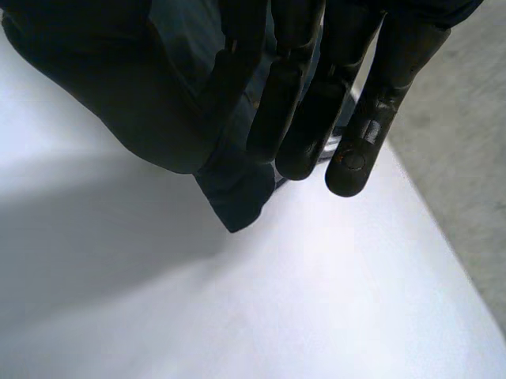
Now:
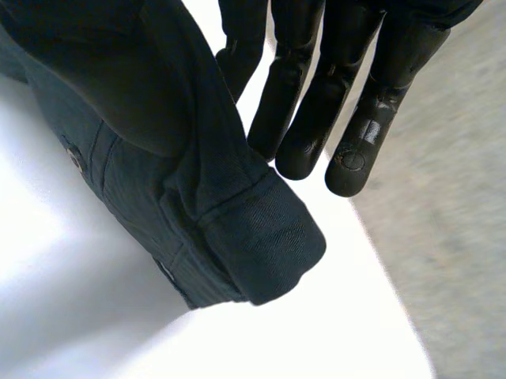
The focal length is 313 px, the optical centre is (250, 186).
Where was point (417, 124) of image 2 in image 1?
[482, 36]
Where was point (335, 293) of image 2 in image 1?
[400, 253]
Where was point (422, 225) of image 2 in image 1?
[488, 166]
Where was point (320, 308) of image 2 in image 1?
[390, 272]
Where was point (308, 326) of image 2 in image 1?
[382, 297]
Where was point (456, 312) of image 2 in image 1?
out of view
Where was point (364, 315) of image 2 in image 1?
[433, 278]
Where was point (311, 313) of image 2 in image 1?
[382, 280]
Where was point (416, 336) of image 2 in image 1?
[480, 300]
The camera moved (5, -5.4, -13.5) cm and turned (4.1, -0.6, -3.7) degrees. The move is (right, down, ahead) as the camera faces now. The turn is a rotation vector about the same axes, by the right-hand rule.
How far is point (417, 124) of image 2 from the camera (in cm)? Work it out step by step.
Same point in image 1: (482, 36)
Lens distortion: small
Corrected for the turn = (482, 36) rotated by (-4.1, 0.6, 3.7) degrees = (489, 76)
Parallax in x = 489 − 417 = 72 px
Pixels from centre = 489 − 250 = 239 px
Depth = (focal length × move right − pixels from centre × move ahead) ÷ parallax = (313 × 5 − 239 × (-13.5)) ÷ 72 = (1565 − (-3226.5)) ÷ 72 = 4791.5 ÷ 72 = 66.5 cm
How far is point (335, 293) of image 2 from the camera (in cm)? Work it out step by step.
Same point in image 1: (400, 253)
Lens distortion: small
Corrected for the turn = (400, 253) rotated by (-4.1, 0.6, 3.7) degrees = (402, 287)
Parallax in x = 402 − 335 = 67 px
Pixels from centre = 402 − 250 = 152 px
Depth = (focal length × move right − pixels from centre × move ahead) ÷ parallax = (313 × 5 − 152 × (-13.5)) ÷ 67 = (1565 − (-2052)) ÷ 67 = 3617 ÷ 67 = 54.0 cm
